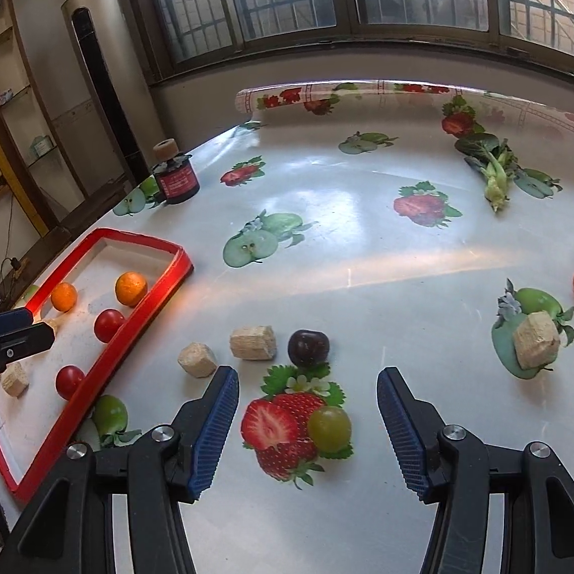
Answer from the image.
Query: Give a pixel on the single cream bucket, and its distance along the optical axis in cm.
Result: No single cream bucket in view, so I can't say.
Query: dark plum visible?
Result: Yes
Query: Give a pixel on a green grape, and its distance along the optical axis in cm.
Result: 329,429, 16.2 centimeters
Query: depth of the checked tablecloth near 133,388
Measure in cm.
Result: There isn't a checked tablecloth in this view.
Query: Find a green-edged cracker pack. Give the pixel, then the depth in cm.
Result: I don't see any green-edged cracker pack in this image.
